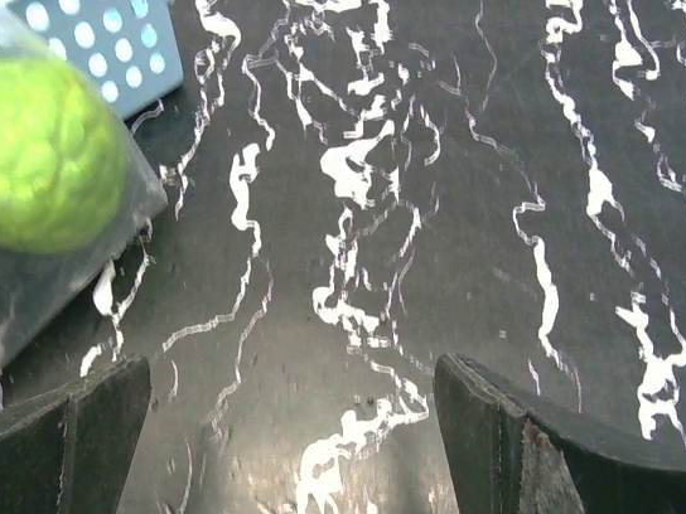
To move the bumpy lime-green ball farther from the middle of the picture, which way would it have to go, right or left?
left
To push the bumpy lime-green ball off the nearer of the photo's left and right edges, which side of it do I poke, right or left?
right
